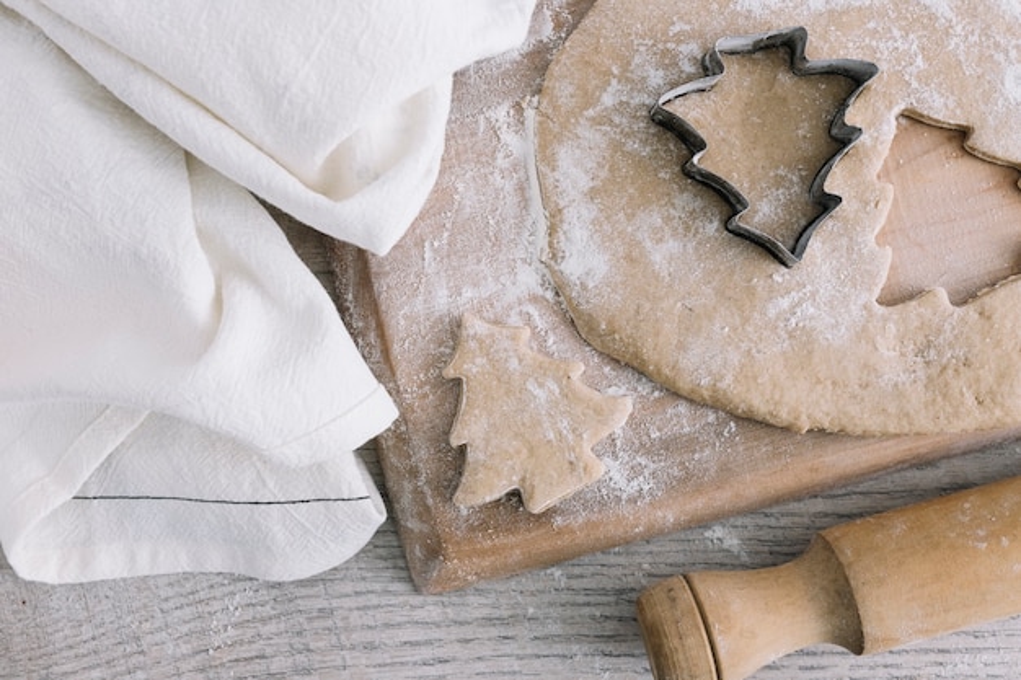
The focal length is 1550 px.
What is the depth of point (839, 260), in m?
0.573
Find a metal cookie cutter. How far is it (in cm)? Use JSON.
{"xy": [835, 131], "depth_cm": 56.7}
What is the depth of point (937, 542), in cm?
56.9
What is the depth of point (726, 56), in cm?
57.5
